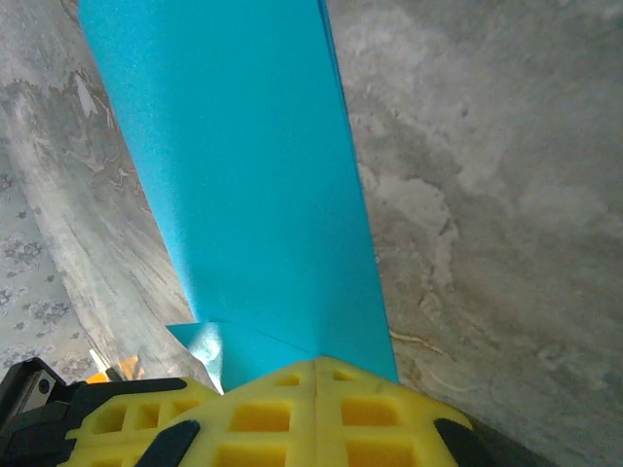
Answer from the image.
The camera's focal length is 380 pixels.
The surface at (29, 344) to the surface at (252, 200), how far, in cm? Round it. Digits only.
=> 74
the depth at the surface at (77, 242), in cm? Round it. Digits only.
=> 34
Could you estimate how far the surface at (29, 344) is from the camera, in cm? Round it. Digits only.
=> 64
